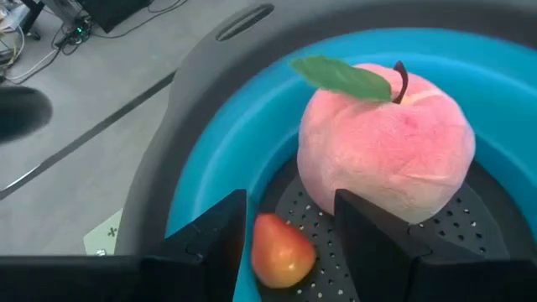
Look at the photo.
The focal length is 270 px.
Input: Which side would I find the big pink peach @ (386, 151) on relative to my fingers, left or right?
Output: Easy: right.
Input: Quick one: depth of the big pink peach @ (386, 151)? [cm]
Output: I'd say 9.5 cm.
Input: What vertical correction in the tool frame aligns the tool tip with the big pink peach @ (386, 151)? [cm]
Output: I'd say 2.4 cm up.
